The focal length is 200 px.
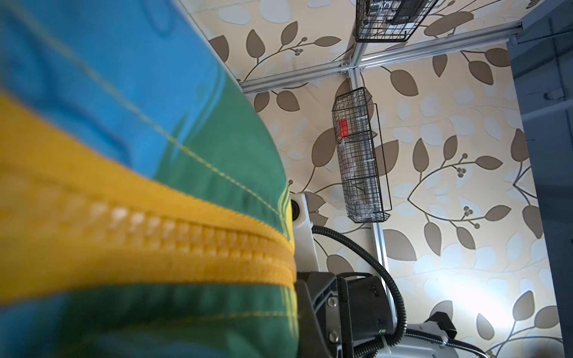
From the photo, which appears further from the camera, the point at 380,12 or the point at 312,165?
the point at 312,165

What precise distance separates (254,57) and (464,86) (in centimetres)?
72.6

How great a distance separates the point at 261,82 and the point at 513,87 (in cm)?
86.9

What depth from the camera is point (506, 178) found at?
2.205ft

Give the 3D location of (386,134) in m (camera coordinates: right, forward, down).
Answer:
(0.357, 0.715, -0.151)

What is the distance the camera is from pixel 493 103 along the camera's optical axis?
26.94 inches

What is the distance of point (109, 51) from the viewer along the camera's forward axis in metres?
0.042

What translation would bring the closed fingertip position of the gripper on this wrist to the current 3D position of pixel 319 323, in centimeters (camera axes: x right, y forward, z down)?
(2.8, 7.2, 6.1)

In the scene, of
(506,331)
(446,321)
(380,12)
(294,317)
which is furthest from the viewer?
(506,331)

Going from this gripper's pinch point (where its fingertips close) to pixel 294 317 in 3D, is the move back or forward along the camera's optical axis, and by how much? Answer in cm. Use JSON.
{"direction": "back", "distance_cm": 2.1}

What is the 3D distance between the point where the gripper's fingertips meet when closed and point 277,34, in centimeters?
61.5

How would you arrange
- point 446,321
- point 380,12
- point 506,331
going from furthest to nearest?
point 506,331 > point 446,321 > point 380,12

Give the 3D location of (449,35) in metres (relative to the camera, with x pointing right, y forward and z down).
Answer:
(0.547, 0.669, -0.453)

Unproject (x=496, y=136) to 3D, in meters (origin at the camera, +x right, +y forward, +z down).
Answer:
(0.716, 0.680, -0.137)

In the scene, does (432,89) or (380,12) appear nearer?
(380,12)

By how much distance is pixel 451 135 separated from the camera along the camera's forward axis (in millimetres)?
695

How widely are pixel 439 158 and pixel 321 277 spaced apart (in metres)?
0.734

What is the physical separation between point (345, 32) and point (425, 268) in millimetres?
760

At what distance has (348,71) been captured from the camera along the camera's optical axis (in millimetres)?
714

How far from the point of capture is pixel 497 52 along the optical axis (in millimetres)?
689

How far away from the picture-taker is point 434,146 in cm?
69.9

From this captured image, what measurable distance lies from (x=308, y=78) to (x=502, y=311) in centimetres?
99.5

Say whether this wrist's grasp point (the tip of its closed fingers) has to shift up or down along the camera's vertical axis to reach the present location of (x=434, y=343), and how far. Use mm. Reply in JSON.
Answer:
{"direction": "down", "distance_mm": 195}

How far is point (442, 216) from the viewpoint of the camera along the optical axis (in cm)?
68.9

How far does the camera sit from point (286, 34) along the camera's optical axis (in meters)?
0.548

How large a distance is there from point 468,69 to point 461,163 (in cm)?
30.8

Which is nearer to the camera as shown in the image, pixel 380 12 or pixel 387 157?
pixel 380 12
